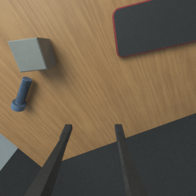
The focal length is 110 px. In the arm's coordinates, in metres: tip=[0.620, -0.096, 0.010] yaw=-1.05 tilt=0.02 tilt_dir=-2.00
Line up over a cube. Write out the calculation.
Cube: pixel (33, 54)
Spot straight below the gripper: (95, 95)
Gap right in the image ≈ -0.084 m
Gap up in the image ≈ 0.084 m
Image right, in the arm's axes = (cos(yaw), sin(yaw)) = (cos(-1.05), sin(-1.05)) = (0.498, -0.867)
Image up, in the arm's axes = (-sin(yaw), cos(yaw)) = (0.867, 0.498)
Move = gap right × image right + gap up × image up = -0.084 × (0.498, -0.867) + 0.084 × (0.867, 0.498) = (0.031, 0.115) m
New position = tip + move = (0.620, -0.096) + (0.031, 0.115) = (0.651, 0.019) m
Distance to move = √(0.031² + 0.115²) = 0.119 m
Lined up before moving (within 0.02 m)? 0.119 ≥ 0.02, so no
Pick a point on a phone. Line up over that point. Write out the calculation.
Phone: pixel (153, 26)
Spot straight below the gripper: (95, 95)
Gap right in the image ≈ 0.091 m
Gap up in the image ≈ 0.118 m
Image right, in the arm's axes = (cos(yaw), sin(yaw)) = (cos(-1.05), sin(-1.05)) = (0.498, -0.867)
Image up, in the arm's axes = (-sin(yaw), cos(yaw)) = (0.867, 0.498)
Move = gap right × image right + gap up × image up = 0.091 × (0.498, -0.867) + 0.118 × (0.867, 0.498) = (0.148, -0.020) m
New position = tip + move = (0.620, -0.096) + (0.148, -0.020) = (0.768, -0.116) m
Distance to move = √(0.148² + (-0.020)²) = 0.149 m
Lined up before moving (within 0.02 m)? 0.149 ≥ 0.02, so no
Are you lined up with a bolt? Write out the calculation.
Bolt: pixel (21, 95)
Spot straight below the gripper: (95, 95)
Gap right in the image ≈ -0.139 m
Gap up in the image ≈ 0.011 m
Image right, in the arm's axes = (cos(yaw), sin(yaw)) = (cos(-1.05), sin(-1.05)) = (0.498, -0.867)
Image up, in the arm's axes = (-sin(yaw), cos(yaw)) = (0.867, 0.498)
Move = gap right × image right + gap up × image up = -0.139 × (0.498, -0.867) + 0.011 × (0.867, 0.498) = (-0.060, 0.126) m
New position = tip + move = (0.620, -0.096) + (-0.060, 0.126) = (0.560, 0.030) m
Distance to move = √((-0.060)² + 0.126²) = 0.140 m
Lined up (within 0.02 m)? 0.140 ≥ 0.02, so no
